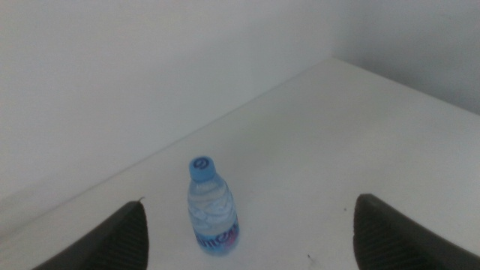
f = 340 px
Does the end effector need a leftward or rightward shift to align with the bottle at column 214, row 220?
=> Going by the photo, left.
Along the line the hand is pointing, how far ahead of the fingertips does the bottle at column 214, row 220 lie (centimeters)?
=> The bottle at column 214, row 220: 27.7 cm.
